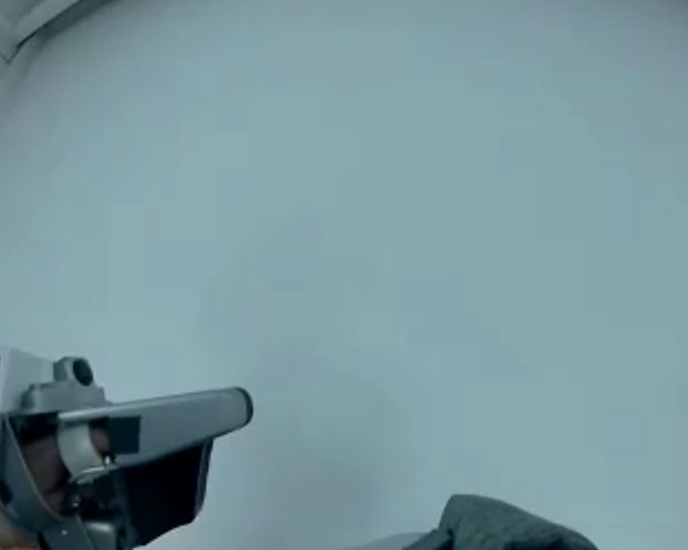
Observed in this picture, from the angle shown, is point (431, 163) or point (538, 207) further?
point (431, 163)

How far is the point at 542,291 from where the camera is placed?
519 mm

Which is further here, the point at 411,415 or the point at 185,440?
the point at 411,415

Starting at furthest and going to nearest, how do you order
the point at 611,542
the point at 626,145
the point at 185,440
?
the point at 626,145 > the point at 611,542 > the point at 185,440

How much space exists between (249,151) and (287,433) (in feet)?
1.93

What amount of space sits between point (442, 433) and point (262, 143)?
70.0cm

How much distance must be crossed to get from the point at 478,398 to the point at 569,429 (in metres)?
0.17

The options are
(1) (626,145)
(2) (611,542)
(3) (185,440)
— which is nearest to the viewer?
(3) (185,440)

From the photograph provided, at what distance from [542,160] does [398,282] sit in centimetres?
38.5

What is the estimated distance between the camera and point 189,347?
0.67 metres

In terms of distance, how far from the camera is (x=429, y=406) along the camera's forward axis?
50.6 cm

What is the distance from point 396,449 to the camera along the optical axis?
49.8cm

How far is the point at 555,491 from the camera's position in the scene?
0.40 m

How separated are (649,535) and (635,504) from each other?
7.9 cm

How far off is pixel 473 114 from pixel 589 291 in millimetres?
440

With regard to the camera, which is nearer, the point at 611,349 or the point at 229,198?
the point at 611,349

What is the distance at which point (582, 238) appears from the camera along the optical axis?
1.748 ft

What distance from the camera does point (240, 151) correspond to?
31.08 inches

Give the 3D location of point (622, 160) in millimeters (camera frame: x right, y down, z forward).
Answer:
(553, -288, 568)

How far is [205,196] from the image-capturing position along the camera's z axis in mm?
774

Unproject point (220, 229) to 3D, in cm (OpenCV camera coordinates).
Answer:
(-25.0, -9.6, 73.1)

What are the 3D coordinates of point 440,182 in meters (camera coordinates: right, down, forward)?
(0.173, -0.180, 0.638)

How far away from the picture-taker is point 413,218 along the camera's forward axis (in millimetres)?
625
